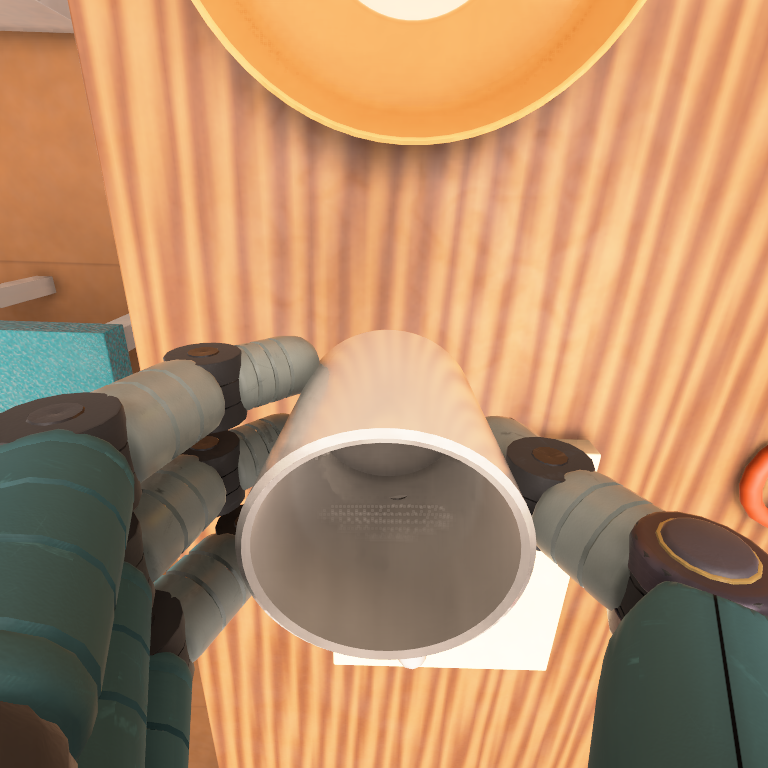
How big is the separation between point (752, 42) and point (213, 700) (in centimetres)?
75.9

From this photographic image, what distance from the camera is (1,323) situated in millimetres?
642

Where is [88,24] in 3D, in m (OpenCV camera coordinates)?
(-0.180, -0.219, 0.268)

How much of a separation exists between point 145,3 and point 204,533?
40.3cm

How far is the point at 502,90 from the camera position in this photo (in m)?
0.25

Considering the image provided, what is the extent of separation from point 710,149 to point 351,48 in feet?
0.79

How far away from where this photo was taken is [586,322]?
0.34m

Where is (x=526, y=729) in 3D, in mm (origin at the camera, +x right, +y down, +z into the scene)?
(172, 417, 531)

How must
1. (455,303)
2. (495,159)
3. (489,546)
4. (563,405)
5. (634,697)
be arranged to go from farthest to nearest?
(563,405), (455,303), (495,159), (489,546), (634,697)

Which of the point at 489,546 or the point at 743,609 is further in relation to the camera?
the point at 489,546

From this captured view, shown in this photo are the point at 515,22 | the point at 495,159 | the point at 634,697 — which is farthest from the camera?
the point at 495,159

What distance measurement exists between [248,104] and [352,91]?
0.07m

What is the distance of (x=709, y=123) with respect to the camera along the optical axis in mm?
285

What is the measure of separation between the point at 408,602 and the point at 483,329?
0.764 ft

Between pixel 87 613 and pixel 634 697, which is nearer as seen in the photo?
pixel 87 613

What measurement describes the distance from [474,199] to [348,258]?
97 millimetres

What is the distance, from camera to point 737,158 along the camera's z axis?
0.960 feet

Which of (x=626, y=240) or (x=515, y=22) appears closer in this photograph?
(x=515, y=22)

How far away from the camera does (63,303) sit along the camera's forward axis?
1084 mm

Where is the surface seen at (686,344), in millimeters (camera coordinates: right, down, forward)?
(236, -31, 343)

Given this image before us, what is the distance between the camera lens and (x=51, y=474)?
8.3 centimetres

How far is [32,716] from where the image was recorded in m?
0.05

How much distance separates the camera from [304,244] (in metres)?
0.32
